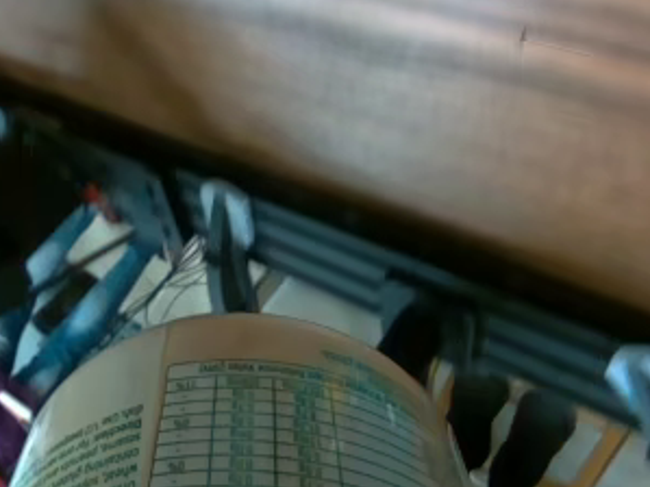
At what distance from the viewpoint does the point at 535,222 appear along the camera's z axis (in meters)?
0.285

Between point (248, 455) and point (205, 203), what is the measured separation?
303 millimetres

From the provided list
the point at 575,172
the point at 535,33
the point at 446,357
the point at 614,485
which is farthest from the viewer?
the point at 614,485

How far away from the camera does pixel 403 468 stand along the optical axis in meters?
0.079

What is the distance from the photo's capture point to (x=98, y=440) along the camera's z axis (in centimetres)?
7.6

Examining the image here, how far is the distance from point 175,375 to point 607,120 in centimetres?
19.5

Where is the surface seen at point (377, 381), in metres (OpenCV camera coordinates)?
(0.006, 0.018, 0.090)

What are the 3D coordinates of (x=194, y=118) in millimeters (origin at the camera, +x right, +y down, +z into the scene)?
(-67, -63, 359)

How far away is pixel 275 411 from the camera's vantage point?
0.077 m

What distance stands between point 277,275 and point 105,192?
117 millimetres

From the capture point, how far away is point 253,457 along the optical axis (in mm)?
71

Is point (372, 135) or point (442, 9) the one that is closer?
point (442, 9)

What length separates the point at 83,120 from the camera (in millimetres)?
400

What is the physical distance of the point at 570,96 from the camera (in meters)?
0.238

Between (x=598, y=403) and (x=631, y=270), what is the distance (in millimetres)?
66

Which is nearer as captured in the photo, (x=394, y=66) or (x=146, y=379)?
(x=146, y=379)

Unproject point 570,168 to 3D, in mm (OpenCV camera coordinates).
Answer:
(84, -25, 258)

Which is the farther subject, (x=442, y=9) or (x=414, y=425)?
(x=442, y=9)

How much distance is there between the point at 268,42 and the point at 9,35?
0.196 meters

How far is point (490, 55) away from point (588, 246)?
8.7 cm

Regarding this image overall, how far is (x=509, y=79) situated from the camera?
24.5cm

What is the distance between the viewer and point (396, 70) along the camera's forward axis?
0.879 feet

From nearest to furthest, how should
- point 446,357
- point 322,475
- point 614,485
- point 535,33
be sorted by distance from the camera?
point 322,475 → point 535,33 → point 446,357 → point 614,485
